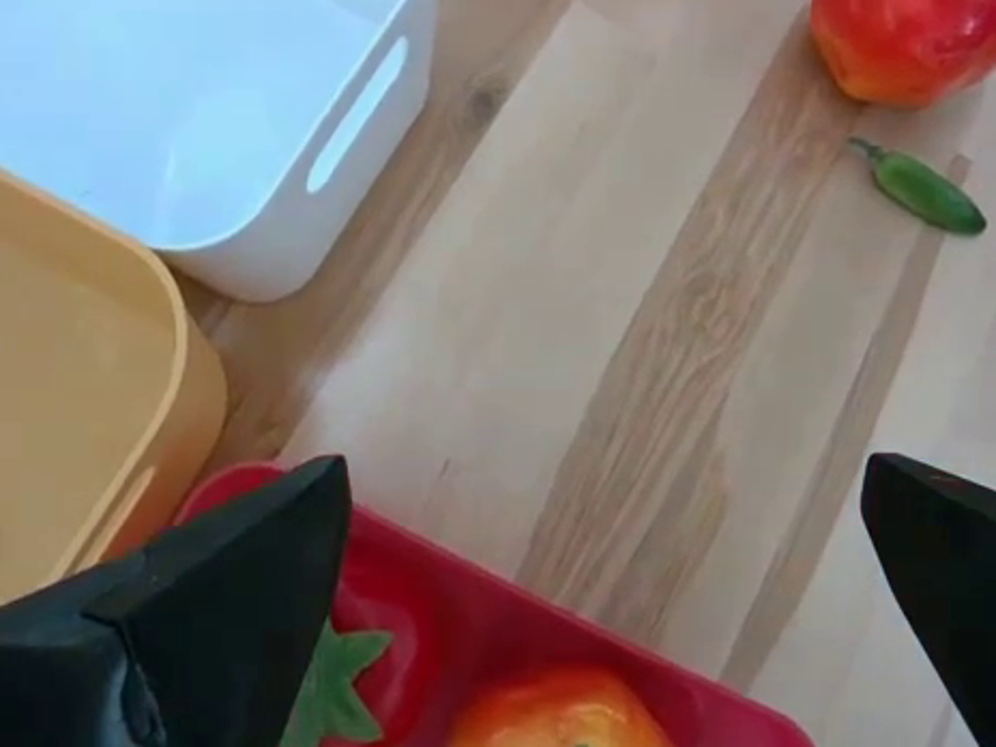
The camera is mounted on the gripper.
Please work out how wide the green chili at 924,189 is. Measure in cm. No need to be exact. 2 cm
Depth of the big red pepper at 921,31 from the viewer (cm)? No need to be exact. 25 cm
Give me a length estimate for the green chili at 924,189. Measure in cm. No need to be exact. 6 cm
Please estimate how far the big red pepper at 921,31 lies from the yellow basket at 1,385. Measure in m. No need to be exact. 0.35 m
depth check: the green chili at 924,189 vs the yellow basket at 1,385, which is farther the green chili
